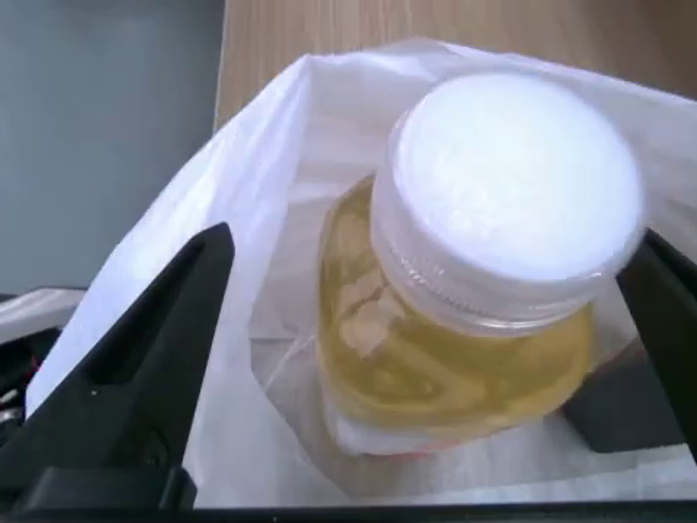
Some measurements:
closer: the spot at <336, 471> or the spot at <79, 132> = spot at <336, 471>
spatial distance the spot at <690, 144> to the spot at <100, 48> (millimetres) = 1405
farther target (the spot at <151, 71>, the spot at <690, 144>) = spot at <151, 71>
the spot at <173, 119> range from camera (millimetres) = 1148
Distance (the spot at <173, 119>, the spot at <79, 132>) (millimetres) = 214
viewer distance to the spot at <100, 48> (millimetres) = 1244
